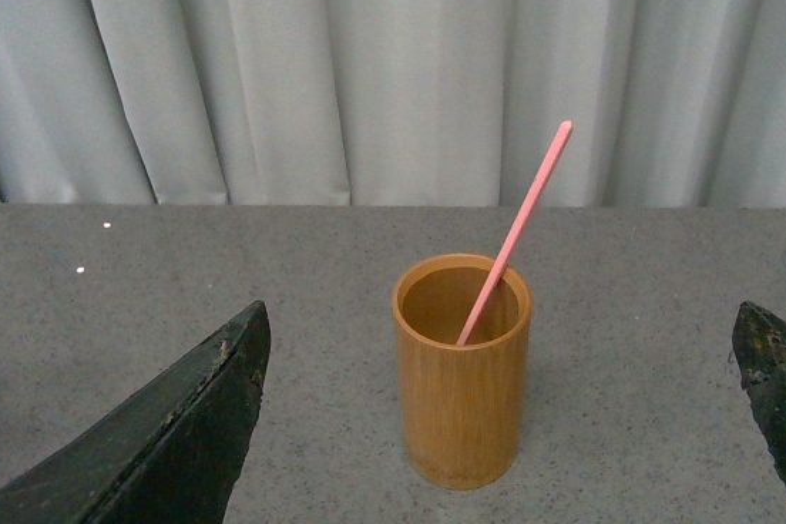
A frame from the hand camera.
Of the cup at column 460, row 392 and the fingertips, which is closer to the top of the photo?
The fingertips.
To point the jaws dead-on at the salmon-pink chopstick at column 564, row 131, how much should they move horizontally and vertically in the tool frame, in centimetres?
Right by 6.1 centimetres and down by 6.5 centimetres.
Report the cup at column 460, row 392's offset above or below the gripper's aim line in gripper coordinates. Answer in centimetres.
Down by 18.1 centimetres.
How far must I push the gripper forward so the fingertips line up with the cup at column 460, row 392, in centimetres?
13.6 centimetres.
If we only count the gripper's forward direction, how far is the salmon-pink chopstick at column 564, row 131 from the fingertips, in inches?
8.8 inches.
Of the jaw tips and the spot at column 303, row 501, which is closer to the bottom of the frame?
The spot at column 303, row 501.
